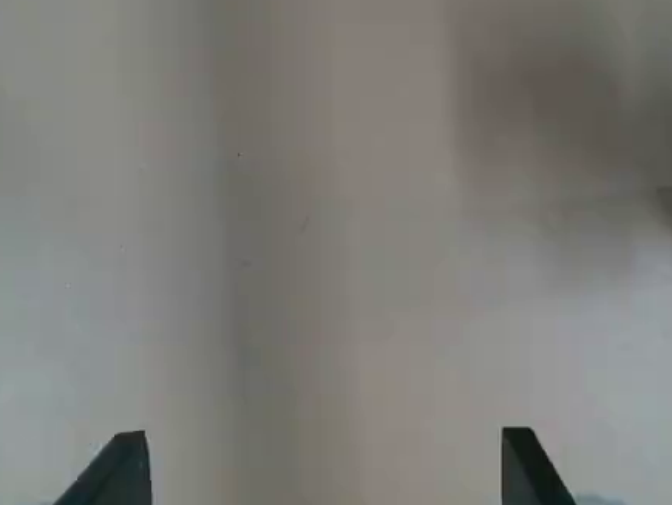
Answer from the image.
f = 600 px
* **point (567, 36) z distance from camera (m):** 0.57
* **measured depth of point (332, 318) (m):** 0.62
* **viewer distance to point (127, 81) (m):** 0.60
